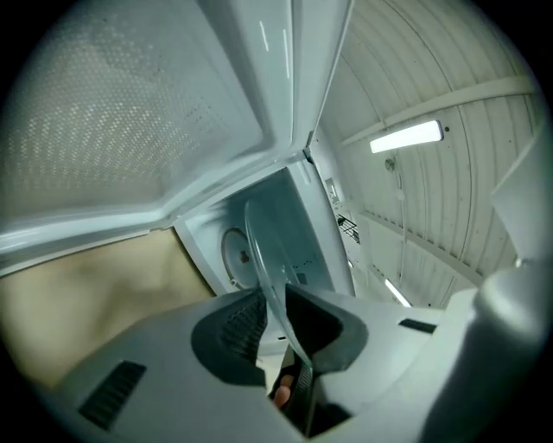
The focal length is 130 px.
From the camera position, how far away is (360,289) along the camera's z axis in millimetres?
4231

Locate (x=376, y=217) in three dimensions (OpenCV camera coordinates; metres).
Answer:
(2.510, -0.108, 2.769)

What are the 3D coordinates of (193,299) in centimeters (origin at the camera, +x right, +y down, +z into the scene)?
(-14.2, 13.5, 18.3)

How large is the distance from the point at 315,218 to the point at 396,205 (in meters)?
2.948

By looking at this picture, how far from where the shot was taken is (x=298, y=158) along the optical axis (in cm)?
15.7

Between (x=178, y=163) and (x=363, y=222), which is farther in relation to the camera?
(x=363, y=222)

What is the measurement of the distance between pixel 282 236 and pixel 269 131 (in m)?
0.389

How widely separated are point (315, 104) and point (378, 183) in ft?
10.349

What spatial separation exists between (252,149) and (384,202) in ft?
10.750

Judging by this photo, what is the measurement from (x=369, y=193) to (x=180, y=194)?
362.6 centimetres

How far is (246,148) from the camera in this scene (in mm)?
104

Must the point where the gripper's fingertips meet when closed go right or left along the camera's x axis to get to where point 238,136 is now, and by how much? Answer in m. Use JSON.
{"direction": "left", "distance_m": 0.035}

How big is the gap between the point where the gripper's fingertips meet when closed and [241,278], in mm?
207

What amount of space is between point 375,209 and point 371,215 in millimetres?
219

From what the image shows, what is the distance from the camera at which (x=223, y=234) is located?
288mm

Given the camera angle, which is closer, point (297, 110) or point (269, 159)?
point (297, 110)

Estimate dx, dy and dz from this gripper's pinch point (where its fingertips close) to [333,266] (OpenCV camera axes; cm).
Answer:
(8.3, 1.6, 8.0)

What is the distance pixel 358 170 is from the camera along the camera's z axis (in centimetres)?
279.6

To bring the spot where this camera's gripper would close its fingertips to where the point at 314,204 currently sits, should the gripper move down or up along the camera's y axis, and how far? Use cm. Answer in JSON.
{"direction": "up", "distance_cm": 7.7}

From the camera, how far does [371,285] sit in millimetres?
3987

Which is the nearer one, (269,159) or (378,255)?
(269,159)

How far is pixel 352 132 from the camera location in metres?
2.251

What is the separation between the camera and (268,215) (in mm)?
440

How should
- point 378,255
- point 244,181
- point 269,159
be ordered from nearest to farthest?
point 269,159, point 244,181, point 378,255

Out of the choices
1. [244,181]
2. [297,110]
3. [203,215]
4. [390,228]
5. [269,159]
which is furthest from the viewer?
[390,228]

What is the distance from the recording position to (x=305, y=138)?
11.2 cm

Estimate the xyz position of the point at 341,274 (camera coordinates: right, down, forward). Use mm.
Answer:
(109, 87, 192)
